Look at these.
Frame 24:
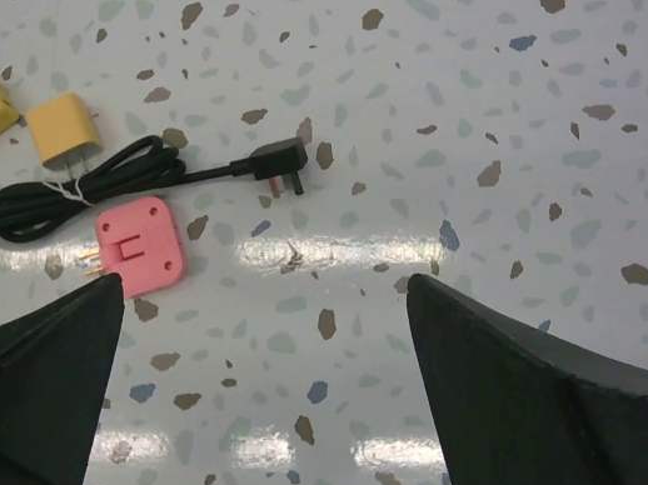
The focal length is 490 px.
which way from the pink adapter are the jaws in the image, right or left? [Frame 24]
right

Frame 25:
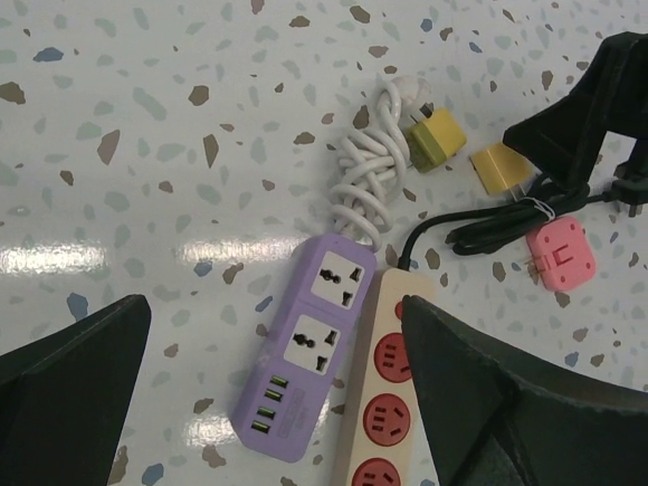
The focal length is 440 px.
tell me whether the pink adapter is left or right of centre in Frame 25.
right

